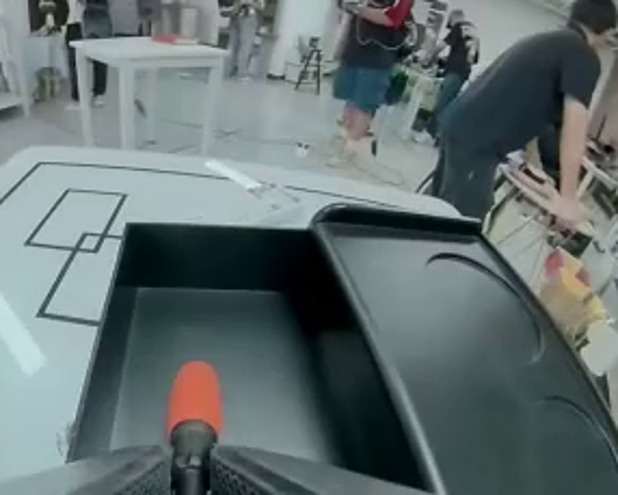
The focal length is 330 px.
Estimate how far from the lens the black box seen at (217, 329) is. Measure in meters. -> 0.19m
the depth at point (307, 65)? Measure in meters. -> 4.82m
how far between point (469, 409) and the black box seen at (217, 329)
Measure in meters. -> 0.14m
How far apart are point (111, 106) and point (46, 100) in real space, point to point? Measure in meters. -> 0.81m
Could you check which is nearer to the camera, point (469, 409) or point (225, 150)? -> point (469, 409)
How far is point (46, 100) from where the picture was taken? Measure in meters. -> 2.48m
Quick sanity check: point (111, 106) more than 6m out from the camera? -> no
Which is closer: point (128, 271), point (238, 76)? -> point (128, 271)
